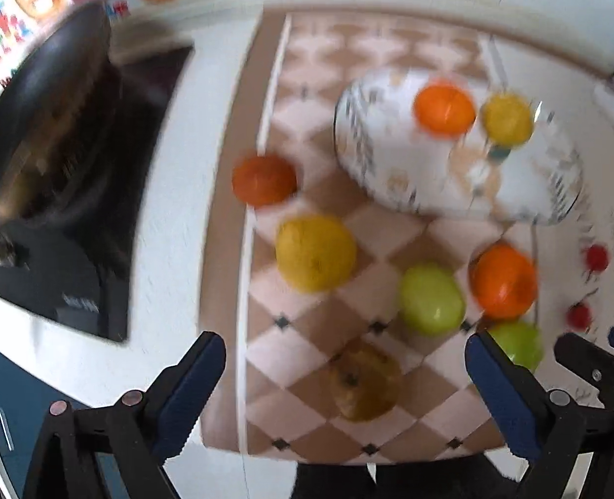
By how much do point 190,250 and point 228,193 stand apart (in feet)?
0.220

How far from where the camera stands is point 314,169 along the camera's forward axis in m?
0.283

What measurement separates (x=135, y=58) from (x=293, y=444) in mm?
558

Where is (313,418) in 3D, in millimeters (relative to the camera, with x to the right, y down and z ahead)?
(2, 151, 242)

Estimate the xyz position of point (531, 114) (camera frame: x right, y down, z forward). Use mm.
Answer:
(215, -134, 213)

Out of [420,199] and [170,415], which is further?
[420,199]

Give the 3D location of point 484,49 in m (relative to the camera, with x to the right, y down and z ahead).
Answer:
(0.234, -0.278, 0.292)

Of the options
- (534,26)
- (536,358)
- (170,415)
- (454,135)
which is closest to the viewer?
(170,415)

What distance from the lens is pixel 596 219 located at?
0.236 meters

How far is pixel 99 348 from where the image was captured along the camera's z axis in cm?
27.8

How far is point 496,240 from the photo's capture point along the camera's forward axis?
0.250 meters

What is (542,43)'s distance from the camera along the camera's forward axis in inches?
11.19

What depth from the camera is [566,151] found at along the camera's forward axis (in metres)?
0.232

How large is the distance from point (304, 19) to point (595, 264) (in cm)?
47.5

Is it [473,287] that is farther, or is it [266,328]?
[266,328]

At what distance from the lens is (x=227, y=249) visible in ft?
0.912

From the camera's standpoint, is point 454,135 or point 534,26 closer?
point 454,135

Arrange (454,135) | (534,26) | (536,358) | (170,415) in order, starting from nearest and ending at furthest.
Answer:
(170,415) → (536,358) → (454,135) → (534,26)

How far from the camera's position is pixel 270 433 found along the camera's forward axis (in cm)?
24.3

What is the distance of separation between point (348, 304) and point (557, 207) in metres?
0.237

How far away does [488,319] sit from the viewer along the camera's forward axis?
0.238 metres

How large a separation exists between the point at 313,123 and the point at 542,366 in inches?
13.76

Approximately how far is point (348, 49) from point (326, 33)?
0.044 meters
